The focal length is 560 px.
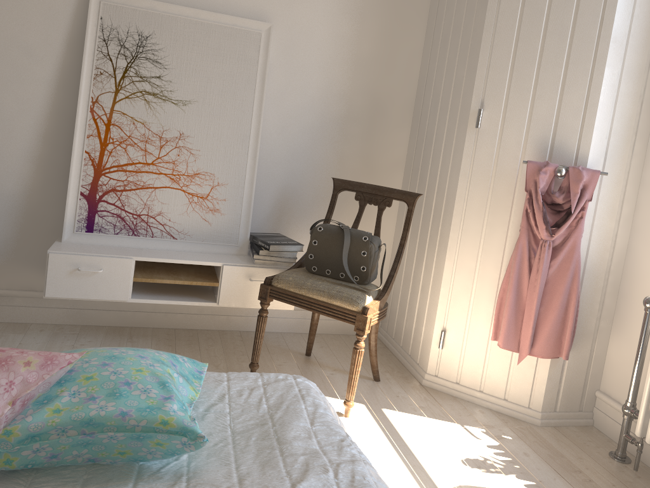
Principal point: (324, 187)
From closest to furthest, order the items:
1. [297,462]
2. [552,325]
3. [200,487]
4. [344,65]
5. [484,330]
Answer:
[200,487]
[297,462]
[552,325]
[484,330]
[344,65]

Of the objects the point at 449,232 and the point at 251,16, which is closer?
the point at 449,232

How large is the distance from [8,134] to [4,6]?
570 mm

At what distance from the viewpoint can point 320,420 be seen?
1163mm

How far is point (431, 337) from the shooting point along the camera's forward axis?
2.64m

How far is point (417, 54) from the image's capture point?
3070 millimetres

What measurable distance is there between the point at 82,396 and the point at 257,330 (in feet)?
5.04

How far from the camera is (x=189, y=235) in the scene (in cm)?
272

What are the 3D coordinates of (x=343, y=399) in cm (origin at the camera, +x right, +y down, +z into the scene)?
(8, 90, 238)

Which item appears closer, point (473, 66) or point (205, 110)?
point (473, 66)

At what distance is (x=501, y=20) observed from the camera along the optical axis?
245 cm

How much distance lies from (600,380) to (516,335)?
0.46 metres

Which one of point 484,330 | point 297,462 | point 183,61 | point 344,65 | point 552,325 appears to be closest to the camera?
point 297,462

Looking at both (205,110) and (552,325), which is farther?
(205,110)

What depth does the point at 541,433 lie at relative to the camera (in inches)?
91.9

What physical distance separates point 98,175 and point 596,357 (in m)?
2.38

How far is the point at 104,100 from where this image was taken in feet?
8.53

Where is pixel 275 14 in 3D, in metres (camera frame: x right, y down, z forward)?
(-0.25, -0.87, 2.84)

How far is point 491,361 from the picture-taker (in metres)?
2.50

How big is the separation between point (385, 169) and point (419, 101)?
1.34 feet

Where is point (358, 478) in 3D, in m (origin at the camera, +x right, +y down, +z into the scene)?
(0.06, 0.49, 0.95)

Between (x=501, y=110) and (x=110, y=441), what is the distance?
2.05 metres

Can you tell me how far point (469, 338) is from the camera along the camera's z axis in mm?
2545
